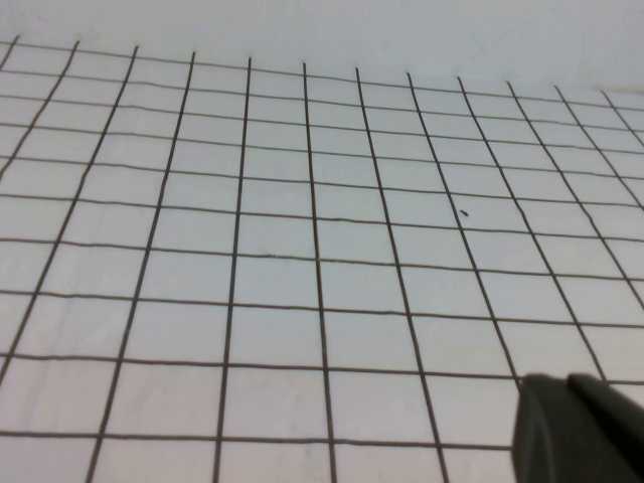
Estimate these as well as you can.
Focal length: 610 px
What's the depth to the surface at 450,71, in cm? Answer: 60.5 cm
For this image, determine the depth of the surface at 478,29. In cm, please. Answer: 57.4 cm
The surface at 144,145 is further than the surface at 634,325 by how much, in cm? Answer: 6.0 cm
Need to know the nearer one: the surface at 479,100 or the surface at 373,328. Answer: the surface at 373,328
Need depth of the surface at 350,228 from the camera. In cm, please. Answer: 41.3 cm
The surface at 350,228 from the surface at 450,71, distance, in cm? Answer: 27.4 cm
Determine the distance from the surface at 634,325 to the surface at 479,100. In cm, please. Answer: 27.7 cm
